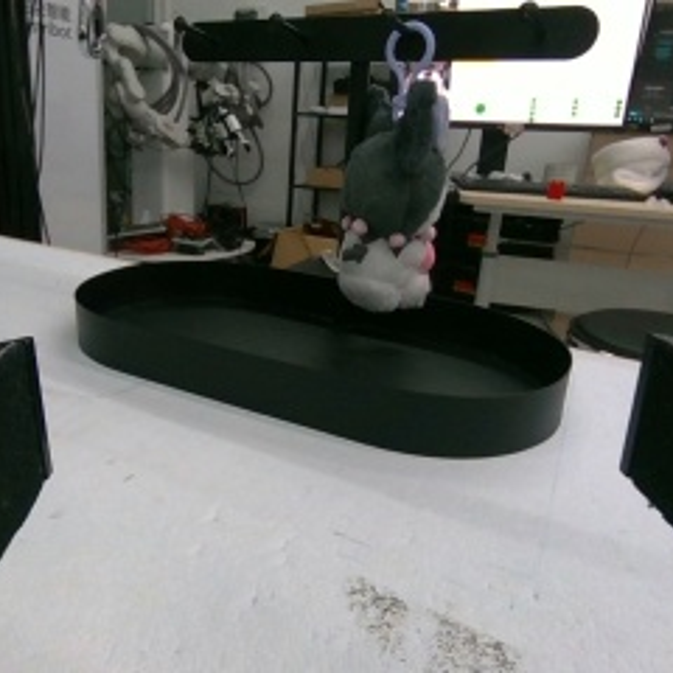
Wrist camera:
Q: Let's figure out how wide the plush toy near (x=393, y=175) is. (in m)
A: about 0.056 meters
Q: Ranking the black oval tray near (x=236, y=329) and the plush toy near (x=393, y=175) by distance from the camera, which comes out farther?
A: the black oval tray
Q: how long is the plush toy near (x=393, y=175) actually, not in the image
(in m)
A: about 0.106 meters
